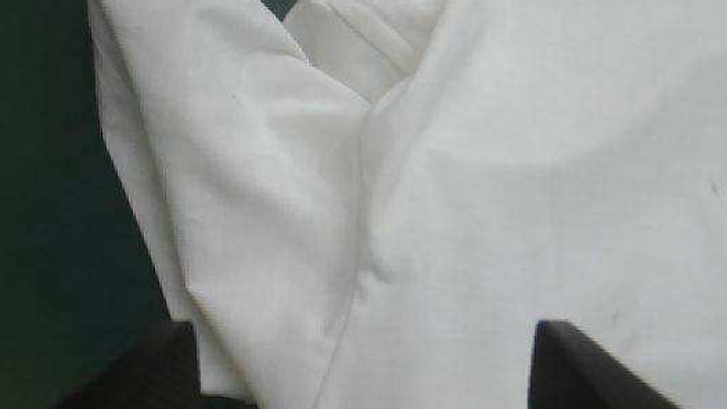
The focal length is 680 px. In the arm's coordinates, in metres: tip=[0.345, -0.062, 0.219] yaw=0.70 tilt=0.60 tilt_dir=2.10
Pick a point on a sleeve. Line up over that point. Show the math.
Sleeve: at (233, 168)
Where the gripper would land: (335, 360)
Gap right in the picture ≈ -0.032 m
Gap up in the picture ≈ 0.064 m
Picture right, in the arm's axes = (cos(yaw), sin(yaw)) = (cos(0.70), sin(0.70)) = (0.765, 0.644)
Picture up, in the arm's axes = (-sin(yaw), cos(yaw)) = (-0.644, 0.765)
Move = gap right · picture right + gap up · picture up = -0.032 · (0.765, 0.644) + 0.064 · (-0.644, 0.765) = (-0.066, 0.028) m
New position = tip + move = (0.345, -0.062) + (-0.066, 0.028) = (0.279, -0.034) m
Length of the move = √((-0.066)² + 0.028²) = 0.072 m
Lined up already (within 0.02 m)? 0.072 ≥ 0.02, so no
